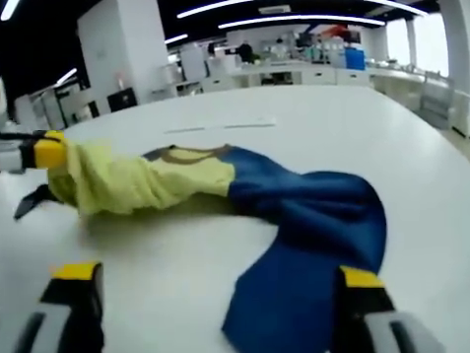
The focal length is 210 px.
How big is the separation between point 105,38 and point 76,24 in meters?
1.00

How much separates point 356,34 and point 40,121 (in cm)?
860.7

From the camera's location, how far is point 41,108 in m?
3.65

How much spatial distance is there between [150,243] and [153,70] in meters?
3.23

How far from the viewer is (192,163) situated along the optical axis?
33.9 cm

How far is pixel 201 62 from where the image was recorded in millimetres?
2224

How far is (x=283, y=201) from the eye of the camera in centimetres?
18.7

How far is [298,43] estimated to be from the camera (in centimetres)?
499.0

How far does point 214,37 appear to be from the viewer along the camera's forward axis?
5629 millimetres

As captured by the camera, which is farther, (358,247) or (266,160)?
(266,160)

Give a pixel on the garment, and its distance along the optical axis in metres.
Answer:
(186,179), 0.219 metres

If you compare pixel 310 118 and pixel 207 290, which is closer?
pixel 207 290

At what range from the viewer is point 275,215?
214 mm

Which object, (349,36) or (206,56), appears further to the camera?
(349,36)

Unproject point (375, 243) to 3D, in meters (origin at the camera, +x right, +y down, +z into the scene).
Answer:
(0.128, 0.059, 0.149)

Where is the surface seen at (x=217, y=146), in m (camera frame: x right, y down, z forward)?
(-0.034, -0.058, 0.399)

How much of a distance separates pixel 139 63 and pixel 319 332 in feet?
10.53

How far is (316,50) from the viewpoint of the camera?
4.59 metres
